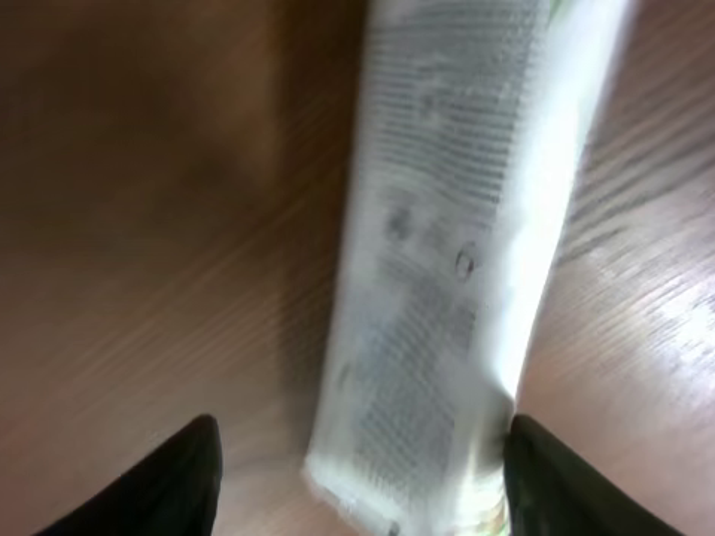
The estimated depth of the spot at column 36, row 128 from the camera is 124 mm.
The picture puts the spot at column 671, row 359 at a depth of 152 mm.
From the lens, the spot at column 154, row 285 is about 141 mm away.
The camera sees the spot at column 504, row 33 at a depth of 90 mm.
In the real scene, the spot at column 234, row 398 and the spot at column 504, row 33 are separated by 127 mm, point to point.
